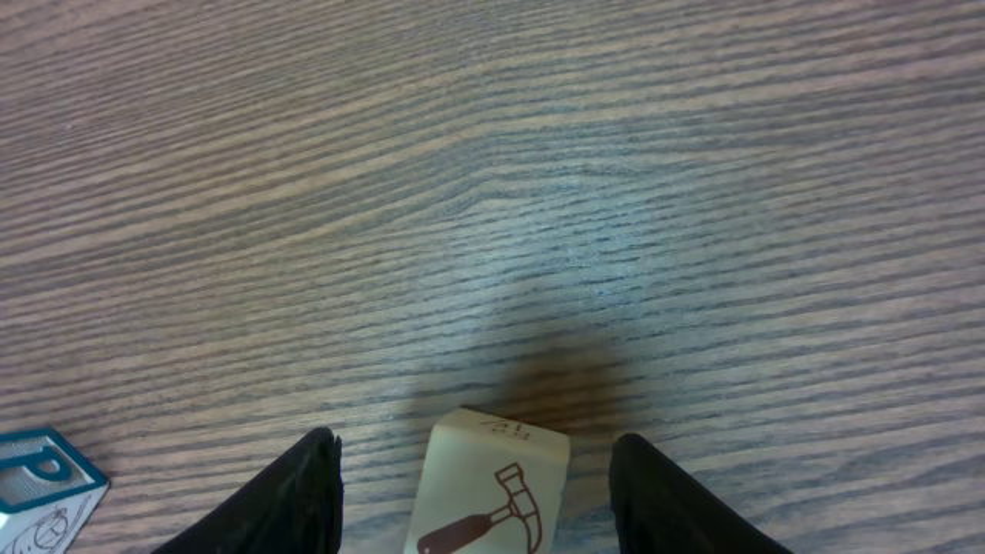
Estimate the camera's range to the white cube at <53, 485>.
13.6 cm.
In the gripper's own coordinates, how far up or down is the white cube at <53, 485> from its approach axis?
Down 3.8 cm.
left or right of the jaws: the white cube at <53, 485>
Left.
